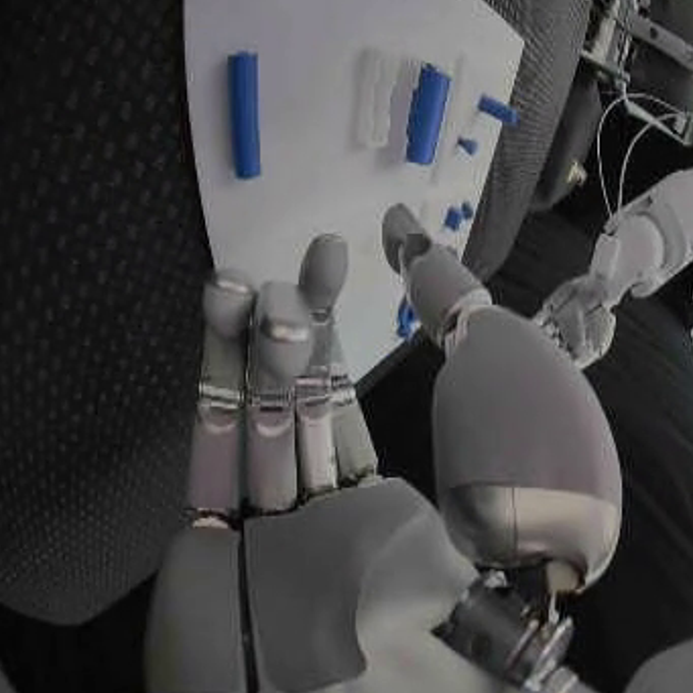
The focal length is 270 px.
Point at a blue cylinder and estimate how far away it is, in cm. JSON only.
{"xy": [242, 70], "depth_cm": 9.2}
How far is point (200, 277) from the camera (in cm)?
14.7
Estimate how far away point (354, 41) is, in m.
0.13
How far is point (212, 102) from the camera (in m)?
0.10
